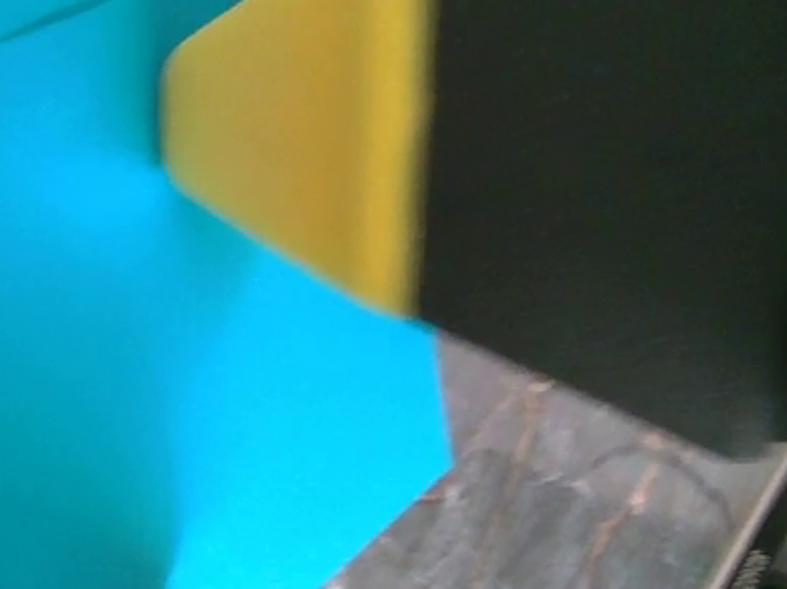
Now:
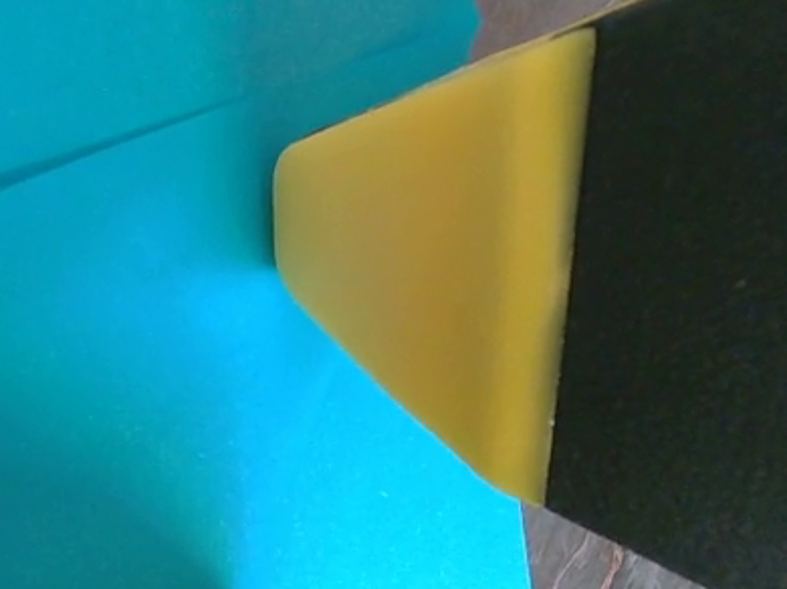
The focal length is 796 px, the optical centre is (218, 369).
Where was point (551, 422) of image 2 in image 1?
moved
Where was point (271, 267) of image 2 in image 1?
moved
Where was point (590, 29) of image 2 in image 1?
moved
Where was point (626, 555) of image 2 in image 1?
[540, 420]
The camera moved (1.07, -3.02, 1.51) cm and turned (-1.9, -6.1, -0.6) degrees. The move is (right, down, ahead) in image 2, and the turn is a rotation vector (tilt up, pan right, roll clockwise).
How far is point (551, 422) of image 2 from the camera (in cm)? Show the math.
In image 1: it moved, so can't triangulate
Estimated depth: about 6.0 cm
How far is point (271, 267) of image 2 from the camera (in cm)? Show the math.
In image 1: it moved, so can't triangulate
Estimated depth: about 8.8 cm
